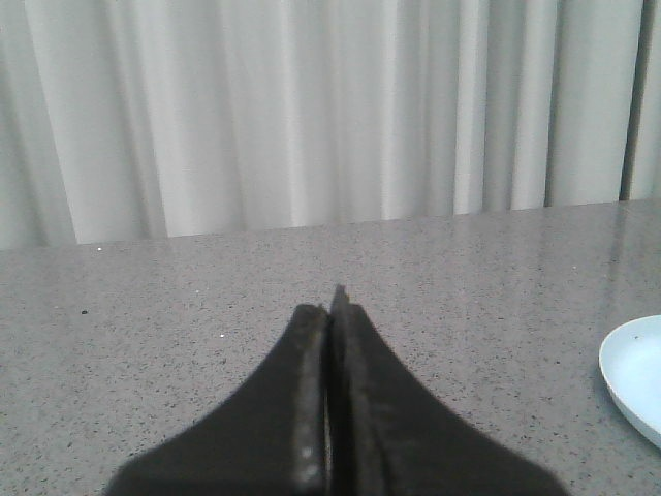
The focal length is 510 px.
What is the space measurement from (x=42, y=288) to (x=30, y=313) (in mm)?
63

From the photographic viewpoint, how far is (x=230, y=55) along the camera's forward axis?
678mm

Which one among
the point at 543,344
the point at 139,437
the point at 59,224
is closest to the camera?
the point at 139,437

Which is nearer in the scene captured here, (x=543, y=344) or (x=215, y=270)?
(x=543, y=344)

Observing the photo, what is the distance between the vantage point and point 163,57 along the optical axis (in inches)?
25.80

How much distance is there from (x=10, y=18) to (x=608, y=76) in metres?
0.80

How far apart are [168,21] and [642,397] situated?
0.64 meters

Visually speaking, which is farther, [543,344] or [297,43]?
[297,43]

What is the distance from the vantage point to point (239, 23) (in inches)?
26.18

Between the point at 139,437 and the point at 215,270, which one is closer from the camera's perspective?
the point at 139,437

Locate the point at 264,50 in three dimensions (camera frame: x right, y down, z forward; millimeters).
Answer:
(-88, -232, 675)

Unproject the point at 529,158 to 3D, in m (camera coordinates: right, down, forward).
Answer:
(0.288, -0.097, 0.741)

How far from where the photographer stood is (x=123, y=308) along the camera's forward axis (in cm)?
54.2

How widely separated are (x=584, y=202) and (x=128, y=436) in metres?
0.69

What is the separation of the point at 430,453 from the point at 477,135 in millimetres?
707

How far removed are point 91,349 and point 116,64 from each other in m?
0.39

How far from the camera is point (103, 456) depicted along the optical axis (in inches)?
13.50

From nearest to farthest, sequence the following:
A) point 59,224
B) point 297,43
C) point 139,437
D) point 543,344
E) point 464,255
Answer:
point 139,437 < point 543,344 < point 464,255 < point 297,43 < point 59,224

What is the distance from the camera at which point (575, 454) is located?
321 millimetres

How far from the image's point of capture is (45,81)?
0.66 meters

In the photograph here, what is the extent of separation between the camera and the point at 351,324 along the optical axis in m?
0.10

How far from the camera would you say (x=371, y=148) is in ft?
2.40

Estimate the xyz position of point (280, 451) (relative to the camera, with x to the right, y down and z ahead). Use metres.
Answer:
(-0.006, 0.027, 0.062)
